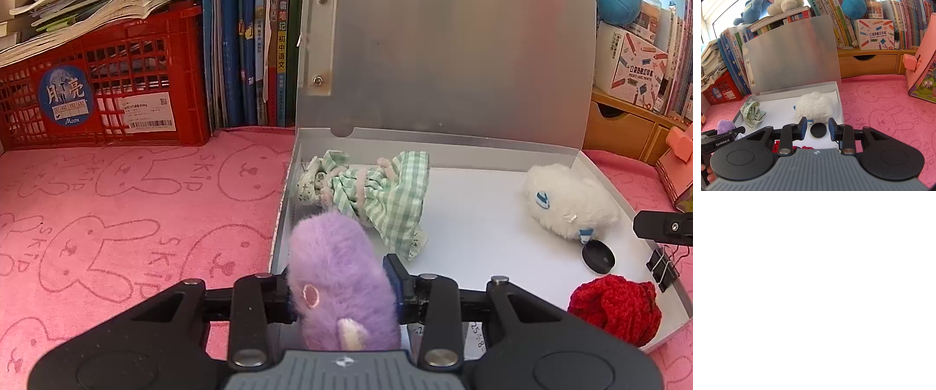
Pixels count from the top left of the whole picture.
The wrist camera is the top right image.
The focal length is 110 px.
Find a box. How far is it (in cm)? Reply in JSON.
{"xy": [783, 108], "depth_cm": 29.2}
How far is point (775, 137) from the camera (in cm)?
8.5
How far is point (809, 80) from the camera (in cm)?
31.6
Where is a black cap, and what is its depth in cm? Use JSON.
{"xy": [818, 130], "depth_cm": 21.3}
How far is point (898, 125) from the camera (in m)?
0.178
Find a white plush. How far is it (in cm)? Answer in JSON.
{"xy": [814, 107], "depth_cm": 22.3}
